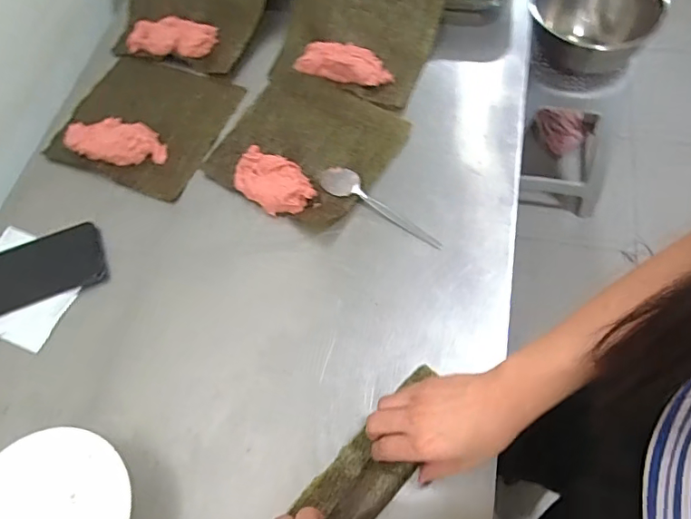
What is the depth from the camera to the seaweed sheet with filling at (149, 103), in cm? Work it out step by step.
Edge pixels: (46, 157), (244, 90)
Real size across the line of sight ≈ 27.0 cm
Size in pixels = √((244 - 46)² + (157 - 90)²) = 209 px
Focal length ≈ 500 px
Depth = focal length · real size / size in pixels = 500 · 27.0 / 209 = 64.6 cm
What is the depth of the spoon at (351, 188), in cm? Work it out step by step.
Edge pixels: (317, 182), (440, 244)
Real size across the line of sight ≈ 15.8 cm
Size in pixels = √((440 - 317)² + (244 - 182)²) = 138 px
Depth = focal length · real size / size in pixels = 500 · 15.8 / 138 = 57.2 cm
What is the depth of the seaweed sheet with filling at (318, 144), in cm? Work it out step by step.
Edge pixels: (241, 115), (375, 183)
Real size across the line of sight ≈ 18.3 cm
Size in pixels = √((375 - 241)² + (183 - 115)²) = 150 px
Depth = focal length · real size / size in pixels = 500 · 18.3 / 150 = 61.0 cm
